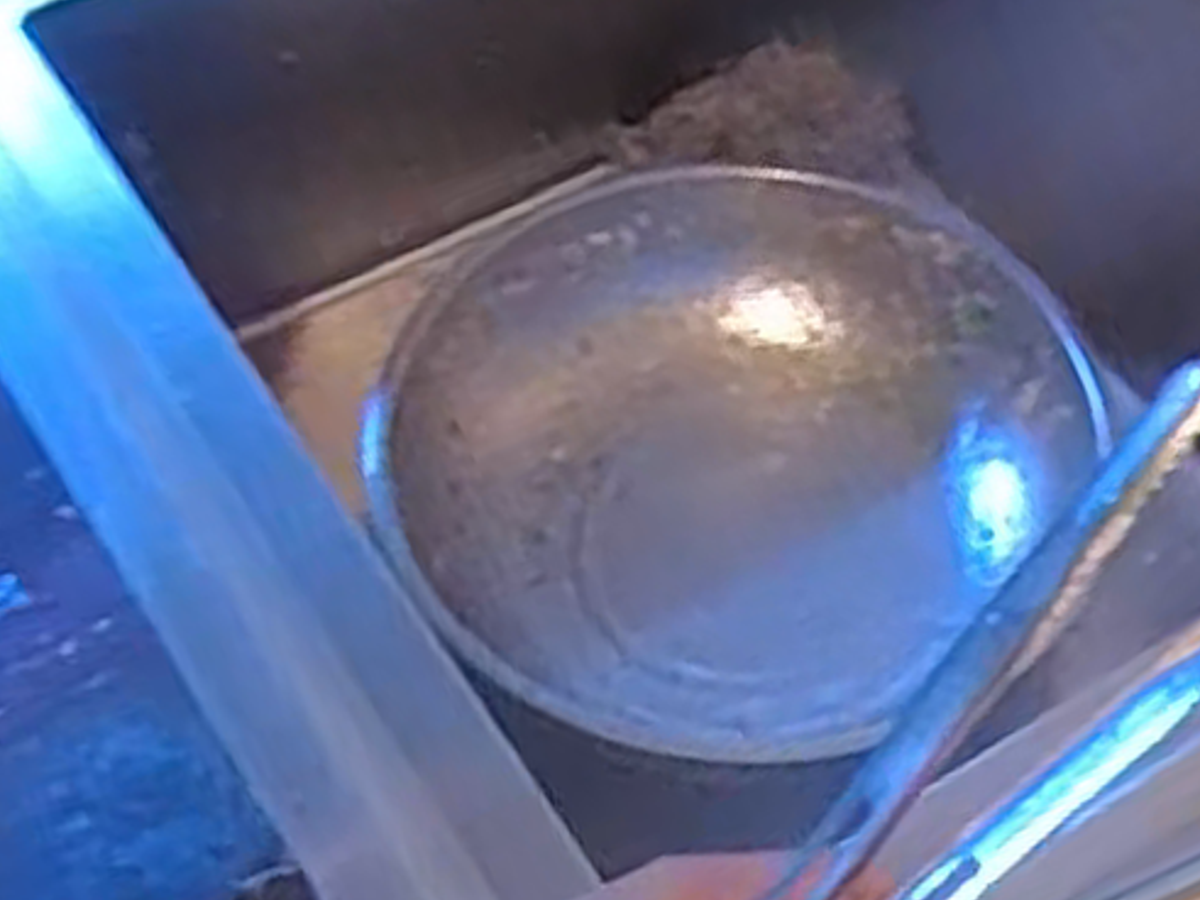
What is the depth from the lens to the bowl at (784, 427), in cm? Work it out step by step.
Edges: (362, 441), (1115, 441)
True size parallel to the image plane ≈ 34.1 cm
Apparent size = 1115 - 362 = 753 px
Focal length ≈ 1840 px
Depth = focal length * true size / apparent size = 1840 * 34.1 / 753 = 83.3 cm
